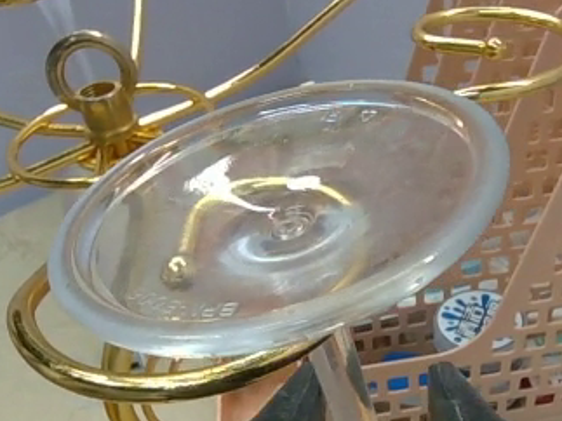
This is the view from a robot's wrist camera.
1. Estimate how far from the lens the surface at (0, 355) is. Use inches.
roughly 24.0 in
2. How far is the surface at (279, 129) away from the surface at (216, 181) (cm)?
roughly 1.5 cm
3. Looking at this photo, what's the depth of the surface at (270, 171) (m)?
roughly 0.121 m
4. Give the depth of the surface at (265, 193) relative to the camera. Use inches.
roughly 4.6 in
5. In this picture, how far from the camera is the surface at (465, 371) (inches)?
roughly 16.8 in
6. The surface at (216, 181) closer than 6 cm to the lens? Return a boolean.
false
